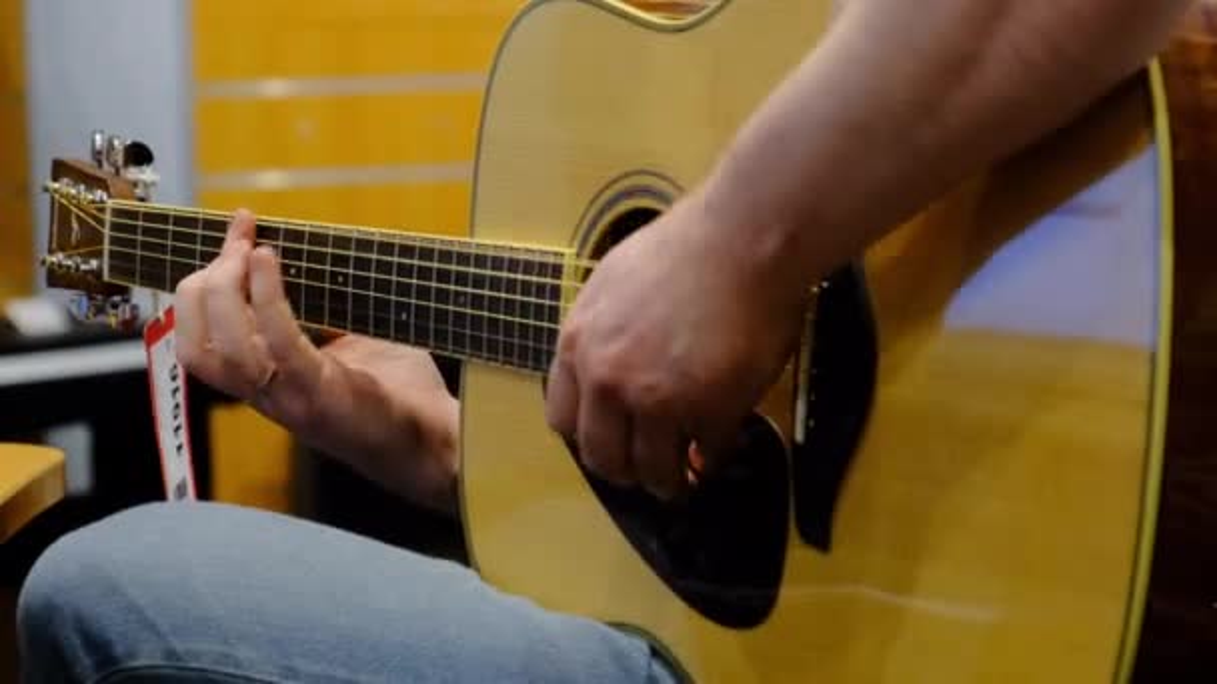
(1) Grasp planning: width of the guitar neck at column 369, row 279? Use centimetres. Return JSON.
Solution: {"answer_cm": 4.8}
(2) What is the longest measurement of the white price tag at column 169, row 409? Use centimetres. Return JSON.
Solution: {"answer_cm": 9.7}
